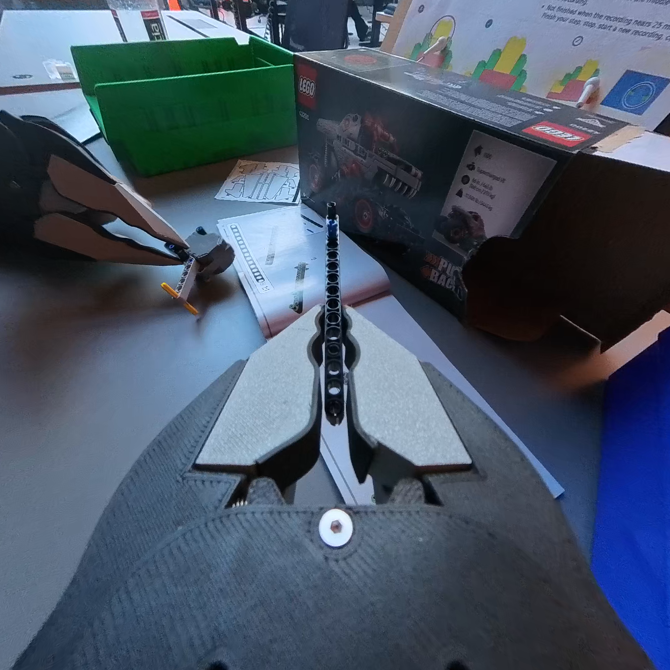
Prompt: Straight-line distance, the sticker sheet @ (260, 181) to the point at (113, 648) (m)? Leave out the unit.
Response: 0.455

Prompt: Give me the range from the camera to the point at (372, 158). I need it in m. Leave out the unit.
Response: 0.248

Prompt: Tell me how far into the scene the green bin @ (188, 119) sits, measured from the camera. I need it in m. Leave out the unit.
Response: 0.370

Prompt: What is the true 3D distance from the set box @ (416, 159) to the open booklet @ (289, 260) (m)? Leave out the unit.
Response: 0.147

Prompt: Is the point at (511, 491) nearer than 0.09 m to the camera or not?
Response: yes

